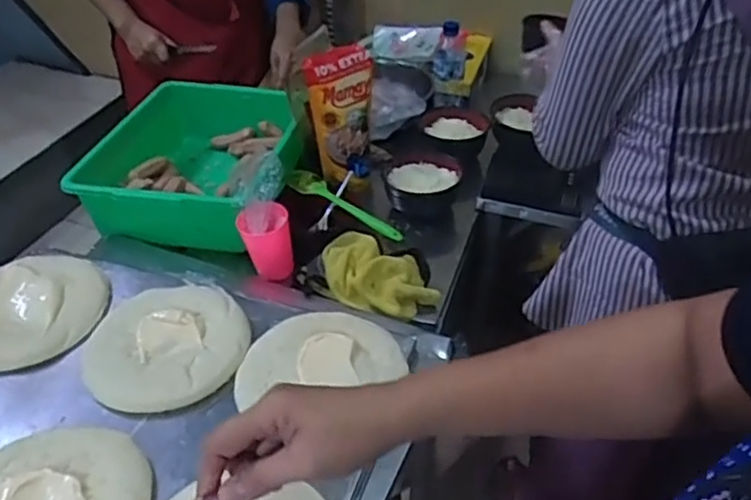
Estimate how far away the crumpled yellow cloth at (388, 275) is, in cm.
99.5
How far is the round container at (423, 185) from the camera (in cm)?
119.1
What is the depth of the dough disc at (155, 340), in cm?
83.1
